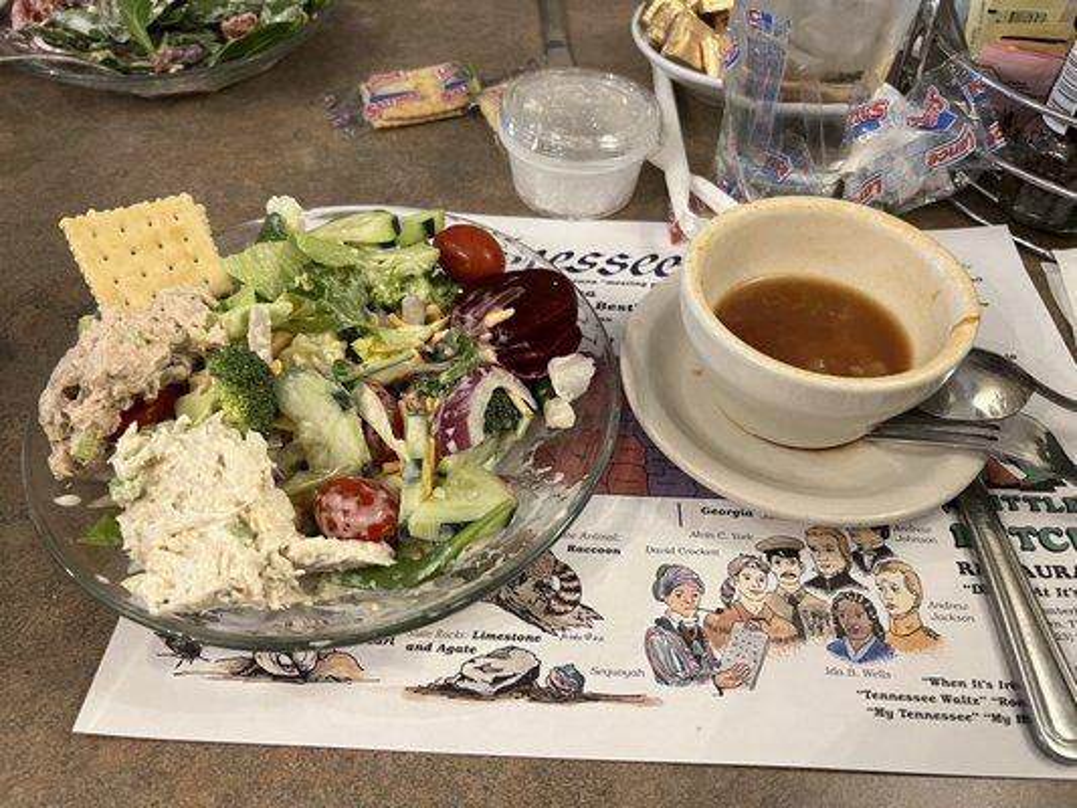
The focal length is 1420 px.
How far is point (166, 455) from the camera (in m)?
0.451
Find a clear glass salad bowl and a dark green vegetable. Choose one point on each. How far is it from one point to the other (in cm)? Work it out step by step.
Clear glass salad bowl: at (362, 615), depth ≈ 43.5 cm
Dark green vegetable: at (429, 558), depth ≈ 44.8 cm
Offset in the image plane ≈ 2.5 cm
Depth offset = 44.8 - 43.5 = 1.3 cm
Total distance = √(offset in the image plane² + depth offset²) = √(2.5² + 1.3²) = 2.8 cm
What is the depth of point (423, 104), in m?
0.677
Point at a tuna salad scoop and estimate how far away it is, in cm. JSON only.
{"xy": [217, 522], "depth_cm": 43.3}
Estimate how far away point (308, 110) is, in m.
0.694
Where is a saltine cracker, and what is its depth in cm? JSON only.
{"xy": [146, 251], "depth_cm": 51.2}
